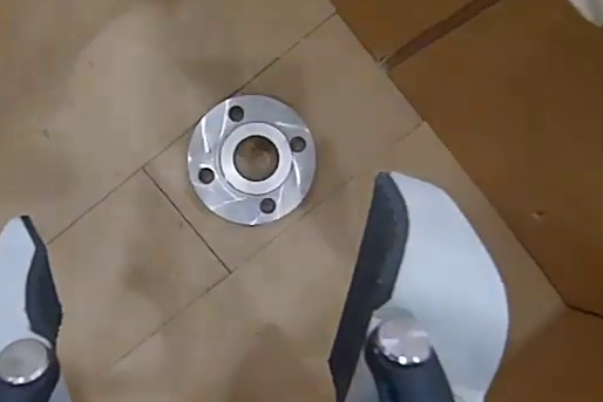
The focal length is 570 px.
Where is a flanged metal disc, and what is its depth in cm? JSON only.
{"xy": [251, 156], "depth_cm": 25.5}
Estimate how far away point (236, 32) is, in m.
0.257
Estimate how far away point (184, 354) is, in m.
0.262
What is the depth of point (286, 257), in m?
0.262
